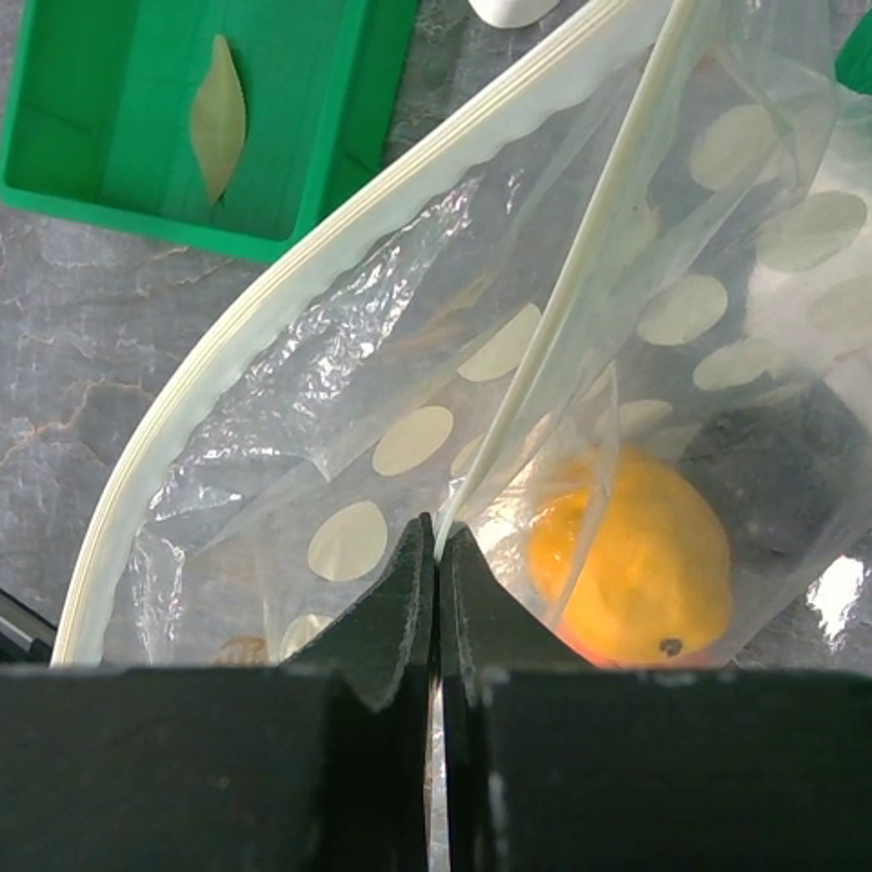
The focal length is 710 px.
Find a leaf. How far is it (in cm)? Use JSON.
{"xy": [220, 109], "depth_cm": 42.7}
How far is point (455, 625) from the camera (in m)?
0.090
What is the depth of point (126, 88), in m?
0.465
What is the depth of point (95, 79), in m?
0.454
